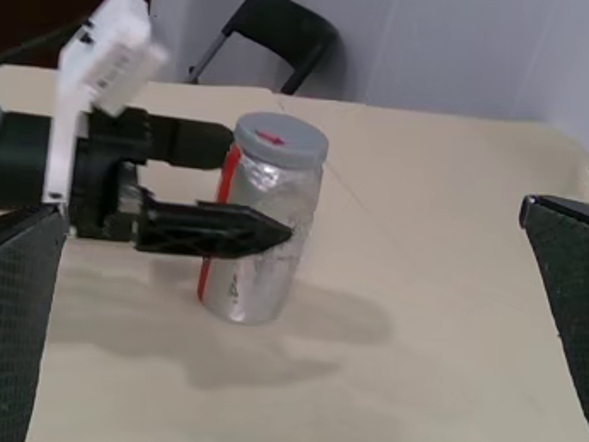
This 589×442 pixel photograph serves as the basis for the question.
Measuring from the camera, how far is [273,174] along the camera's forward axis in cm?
32.7

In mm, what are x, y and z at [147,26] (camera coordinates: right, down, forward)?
(-59, -78, 261)

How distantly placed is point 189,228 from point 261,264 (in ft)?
0.23

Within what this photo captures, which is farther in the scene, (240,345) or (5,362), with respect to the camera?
(240,345)

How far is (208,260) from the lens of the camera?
365 mm

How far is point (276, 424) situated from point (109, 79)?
17.1 cm

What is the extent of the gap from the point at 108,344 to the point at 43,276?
0.803 ft

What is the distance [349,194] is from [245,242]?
25.7 cm

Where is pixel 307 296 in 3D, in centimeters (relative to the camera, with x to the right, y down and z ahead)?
(0.7, 4.5, 40.8)

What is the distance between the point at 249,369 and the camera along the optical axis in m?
0.34

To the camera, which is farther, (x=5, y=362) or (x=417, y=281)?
(x=417, y=281)

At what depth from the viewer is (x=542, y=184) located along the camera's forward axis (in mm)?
687

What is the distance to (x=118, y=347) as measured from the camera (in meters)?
0.32

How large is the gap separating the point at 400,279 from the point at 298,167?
15.6 cm

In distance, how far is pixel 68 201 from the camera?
28.6 cm

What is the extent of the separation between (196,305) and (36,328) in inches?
11.33

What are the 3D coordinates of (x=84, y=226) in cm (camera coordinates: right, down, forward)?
(-9.4, 0.2, 29.5)

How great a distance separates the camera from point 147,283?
0.38 m

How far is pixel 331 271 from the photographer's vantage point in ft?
1.44

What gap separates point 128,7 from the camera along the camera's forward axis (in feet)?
0.88
